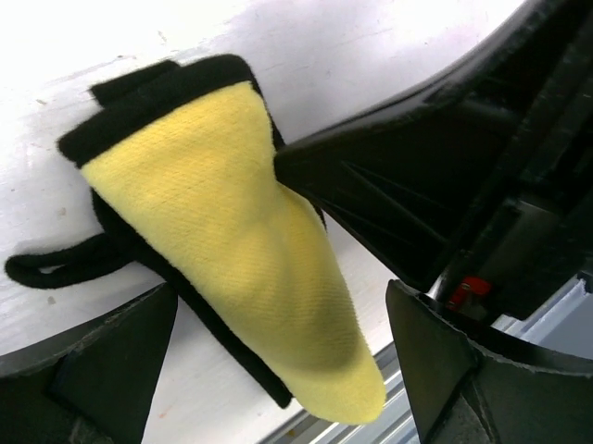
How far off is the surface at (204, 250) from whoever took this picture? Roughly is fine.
Roughly 0.12 m.
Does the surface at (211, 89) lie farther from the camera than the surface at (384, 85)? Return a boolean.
False
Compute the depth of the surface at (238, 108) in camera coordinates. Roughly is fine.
Roughly 0.12 m.
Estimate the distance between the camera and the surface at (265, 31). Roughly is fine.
Roughly 0.16 m.
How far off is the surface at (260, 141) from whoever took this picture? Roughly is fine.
Roughly 0.13 m.
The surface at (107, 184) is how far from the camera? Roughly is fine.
Roughly 0.11 m.
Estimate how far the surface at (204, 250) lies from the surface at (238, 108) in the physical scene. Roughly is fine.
Roughly 0.05 m.
